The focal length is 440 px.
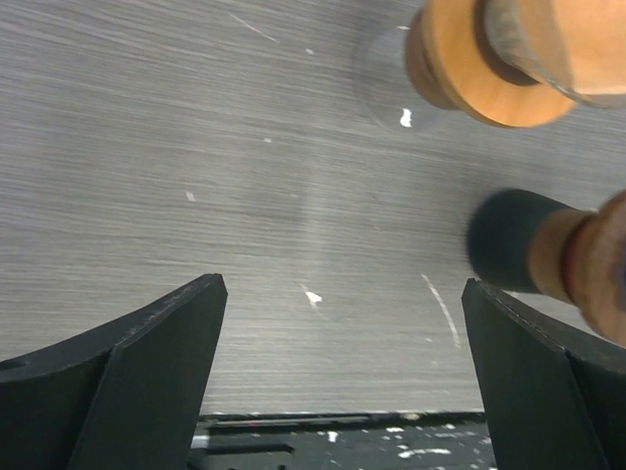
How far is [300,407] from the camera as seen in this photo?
363 mm

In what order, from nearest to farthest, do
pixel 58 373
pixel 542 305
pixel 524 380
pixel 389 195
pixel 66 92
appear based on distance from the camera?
pixel 58 373 → pixel 524 380 → pixel 66 92 → pixel 389 195 → pixel 542 305

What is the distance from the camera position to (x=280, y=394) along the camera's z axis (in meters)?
0.358

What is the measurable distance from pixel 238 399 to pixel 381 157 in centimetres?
22.4

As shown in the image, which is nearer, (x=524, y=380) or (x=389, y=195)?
(x=524, y=380)

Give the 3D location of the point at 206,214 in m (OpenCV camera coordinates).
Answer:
(-0.077, -0.015, 0.327)

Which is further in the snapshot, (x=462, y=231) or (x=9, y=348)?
(x=462, y=231)

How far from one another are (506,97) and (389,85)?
0.485 feet

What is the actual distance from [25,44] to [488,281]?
14.82 inches

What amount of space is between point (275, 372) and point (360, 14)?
0.287 m

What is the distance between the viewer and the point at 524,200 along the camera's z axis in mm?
346

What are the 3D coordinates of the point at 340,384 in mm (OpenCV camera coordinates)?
(24, 126, 368)

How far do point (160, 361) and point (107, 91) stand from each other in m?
0.258

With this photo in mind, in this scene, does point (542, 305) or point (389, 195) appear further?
point (542, 305)

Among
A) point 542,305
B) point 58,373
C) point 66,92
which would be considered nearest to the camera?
point 58,373

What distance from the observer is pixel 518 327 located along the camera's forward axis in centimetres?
9.7

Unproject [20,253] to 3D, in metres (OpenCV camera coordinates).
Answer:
(-0.195, 0.012, 0.306)

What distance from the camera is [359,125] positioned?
341mm

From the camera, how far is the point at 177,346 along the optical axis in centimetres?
11.1

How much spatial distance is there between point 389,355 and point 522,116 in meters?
0.234

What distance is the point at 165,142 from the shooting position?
315 mm

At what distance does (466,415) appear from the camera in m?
0.400

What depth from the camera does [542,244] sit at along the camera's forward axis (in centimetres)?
28.7
